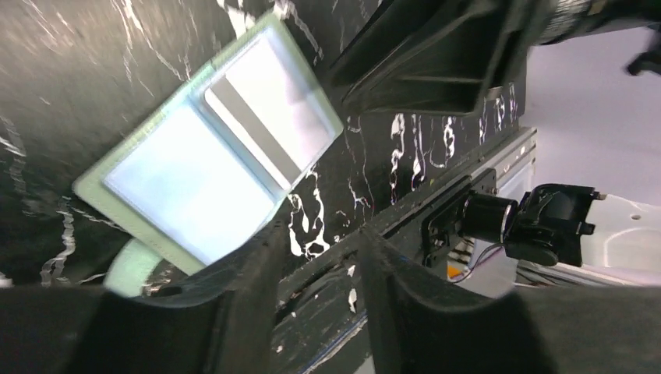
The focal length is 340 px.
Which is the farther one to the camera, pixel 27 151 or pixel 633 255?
pixel 633 255

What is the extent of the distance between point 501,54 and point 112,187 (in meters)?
0.217

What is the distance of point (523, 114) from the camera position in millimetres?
589

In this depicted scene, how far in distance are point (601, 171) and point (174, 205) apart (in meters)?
0.689

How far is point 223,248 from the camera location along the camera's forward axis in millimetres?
214

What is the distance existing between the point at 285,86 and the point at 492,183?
1.370ft

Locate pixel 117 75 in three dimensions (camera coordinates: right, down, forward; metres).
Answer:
(-0.105, -0.058, 0.170)

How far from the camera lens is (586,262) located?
34.4cm

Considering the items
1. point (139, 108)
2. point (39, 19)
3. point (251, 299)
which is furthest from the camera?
point (139, 108)

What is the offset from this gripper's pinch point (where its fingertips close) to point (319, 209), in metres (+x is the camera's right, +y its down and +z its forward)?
(-0.002, -0.002, 0.134)

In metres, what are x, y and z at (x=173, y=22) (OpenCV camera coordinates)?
(-0.083, -0.092, 0.184)

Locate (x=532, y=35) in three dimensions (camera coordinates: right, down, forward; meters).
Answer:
(0.111, -0.082, 0.177)

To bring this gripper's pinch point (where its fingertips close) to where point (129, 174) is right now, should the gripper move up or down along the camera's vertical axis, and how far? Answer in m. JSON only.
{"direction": "up", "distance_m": 0.026}

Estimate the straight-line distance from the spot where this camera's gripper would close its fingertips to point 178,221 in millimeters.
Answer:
91

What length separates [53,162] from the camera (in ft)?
0.518

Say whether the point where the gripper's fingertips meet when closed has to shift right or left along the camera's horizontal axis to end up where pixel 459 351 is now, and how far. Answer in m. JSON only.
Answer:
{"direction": "right", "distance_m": 0.021}

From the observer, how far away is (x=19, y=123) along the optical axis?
0.485 ft

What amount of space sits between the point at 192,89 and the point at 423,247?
32.9 cm

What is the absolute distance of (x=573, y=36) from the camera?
19.9 centimetres

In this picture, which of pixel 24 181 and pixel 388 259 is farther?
pixel 24 181

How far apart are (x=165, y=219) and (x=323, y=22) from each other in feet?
0.597

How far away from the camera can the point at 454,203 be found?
17.40 inches

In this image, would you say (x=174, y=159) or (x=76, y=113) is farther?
(x=174, y=159)

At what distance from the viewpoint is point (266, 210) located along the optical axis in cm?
23.7

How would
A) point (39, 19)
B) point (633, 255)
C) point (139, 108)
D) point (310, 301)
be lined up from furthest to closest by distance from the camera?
1. point (633, 255)
2. point (310, 301)
3. point (139, 108)
4. point (39, 19)

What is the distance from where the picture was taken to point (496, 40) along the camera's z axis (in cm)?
17.4

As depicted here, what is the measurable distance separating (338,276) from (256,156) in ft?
0.510
